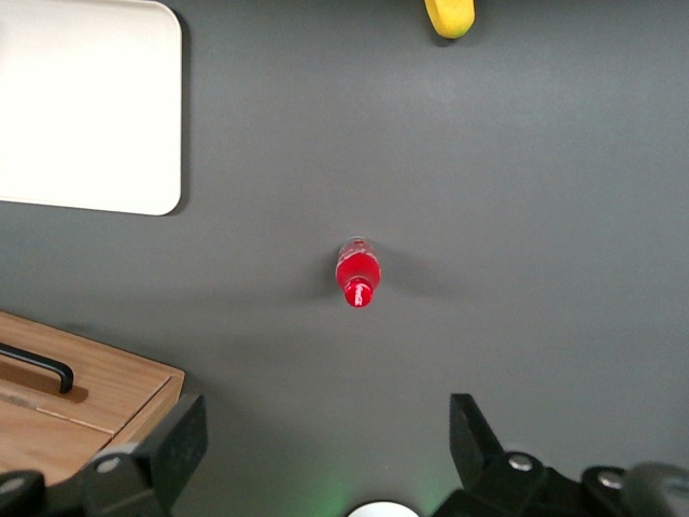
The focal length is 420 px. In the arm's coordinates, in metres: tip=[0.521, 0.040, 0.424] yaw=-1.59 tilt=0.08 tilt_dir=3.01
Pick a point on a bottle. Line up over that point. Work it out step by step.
Bottle: pixel (357, 271)
Where the gripper would land: (346, 232)
Gap right in the picture: about 0.014 m
Gap up in the picture: about -0.019 m
Picture right, in the arm's axes = (cos(yaw), sin(yaw)) = (cos(-1.59), sin(-1.59)) = (-0.019, -1.000)
Picture up, in the arm's axes = (-sin(yaw), cos(yaw)) = (1.000, -0.019)
Move = gap right * picture right + gap up * picture up = 0.014 * (-0.019, -1.000) + (-0.019) * (1.000, -0.019) = (-0.019, -0.014) m
Goal = tip + move = (0.521, 0.040) + (-0.019, -0.014) = (0.502, 0.026) m
Length of the move = sqrt((-0.019)^2 + (-0.014)^2) = 0.024 m
Lined up to begin with (within 0.02 m)? 0.024 >= 0.02, so no
